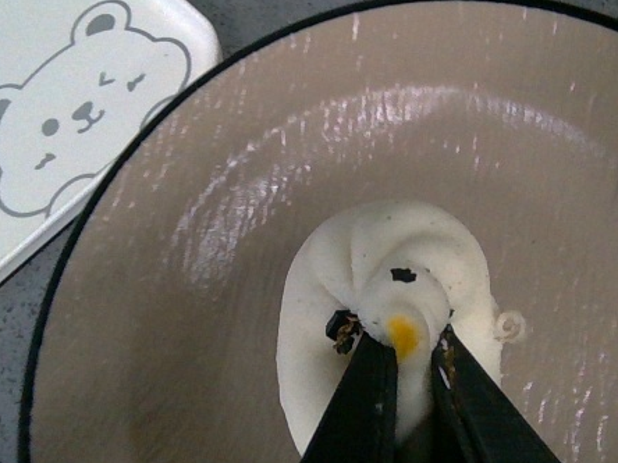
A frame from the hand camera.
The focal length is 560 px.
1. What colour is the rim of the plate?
The rim of the plate is black.
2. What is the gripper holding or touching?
A soft, bun-like item
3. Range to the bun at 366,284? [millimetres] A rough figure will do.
Around 91 millimeters.
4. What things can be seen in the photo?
A plate, a bun-like item, gripper fingers, and an item with a bear drawing
